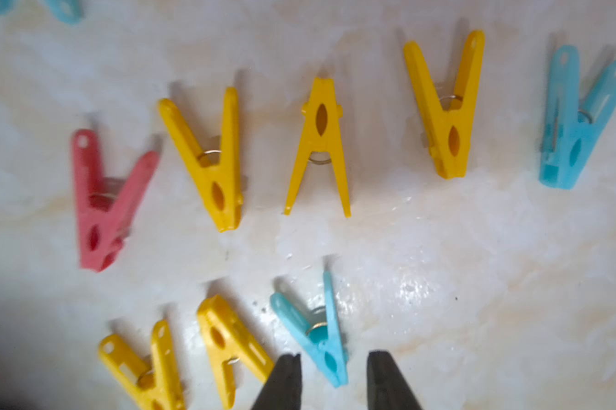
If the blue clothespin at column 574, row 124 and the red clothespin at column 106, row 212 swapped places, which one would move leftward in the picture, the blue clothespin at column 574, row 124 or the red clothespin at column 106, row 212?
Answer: the blue clothespin
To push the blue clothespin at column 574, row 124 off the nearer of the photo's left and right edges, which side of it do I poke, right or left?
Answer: left
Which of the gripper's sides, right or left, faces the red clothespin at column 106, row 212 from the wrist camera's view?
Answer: left
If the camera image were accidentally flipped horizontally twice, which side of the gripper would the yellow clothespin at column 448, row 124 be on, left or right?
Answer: right
